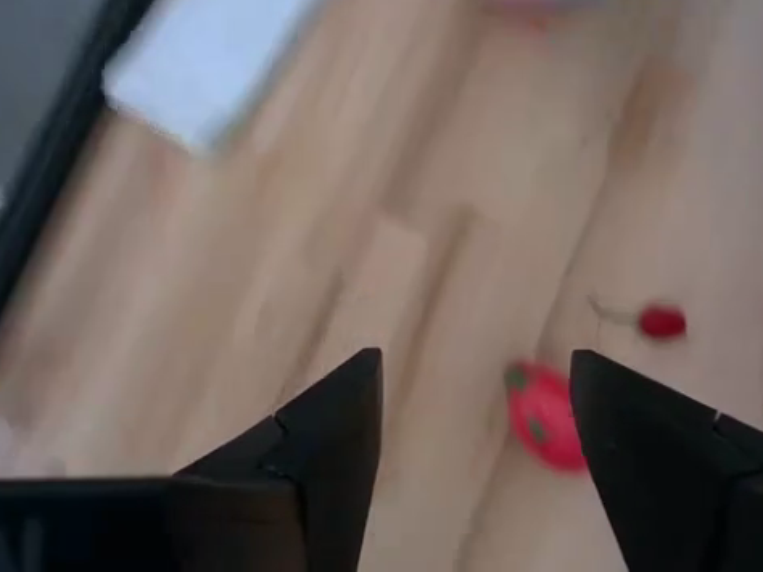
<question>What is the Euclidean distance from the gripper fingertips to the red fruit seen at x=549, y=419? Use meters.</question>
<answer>0.19</answer>
